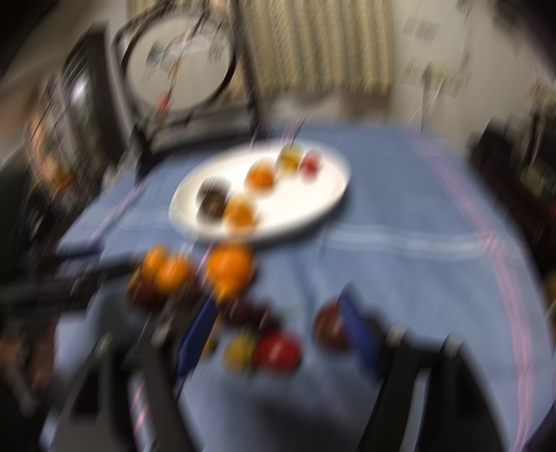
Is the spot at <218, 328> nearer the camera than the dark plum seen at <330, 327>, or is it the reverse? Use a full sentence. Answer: Of the spot at <218, 328> and the dark plum seen at <330, 327>, the one in front from the camera's view is the dark plum seen at <330, 327>.
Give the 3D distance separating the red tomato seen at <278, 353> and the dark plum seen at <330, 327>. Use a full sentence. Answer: The distance from the red tomato seen at <278, 353> to the dark plum seen at <330, 327> is 3.9 centimeters.
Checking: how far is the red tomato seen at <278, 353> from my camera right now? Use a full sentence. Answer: Seen from the camera, the red tomato seen at <278, 353> lies at a depth of 12.8 centimeters.
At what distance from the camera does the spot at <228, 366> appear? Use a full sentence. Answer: The range from the camera to the spot at <228, 366> is 14.4 centimeters.
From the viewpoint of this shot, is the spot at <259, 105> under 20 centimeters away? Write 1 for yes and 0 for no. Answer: 0
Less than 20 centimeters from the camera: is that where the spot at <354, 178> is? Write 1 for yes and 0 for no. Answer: 0
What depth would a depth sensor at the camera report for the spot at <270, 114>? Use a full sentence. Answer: The scene depth at the spot at <270, 114> is 101.3 centimeters.
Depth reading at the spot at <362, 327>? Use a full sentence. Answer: From the lens, the spot at <362, 327> is about 8.1 centimeters away.
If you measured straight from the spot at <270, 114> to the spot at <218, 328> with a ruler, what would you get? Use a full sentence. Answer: The vector from the spot at <270, 114> to the spot at <218, 328> has a length of 111.7 centimeters.
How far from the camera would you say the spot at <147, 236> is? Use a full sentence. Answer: The scene depth at the spot at <147, 236> is 28.6 centimeters.
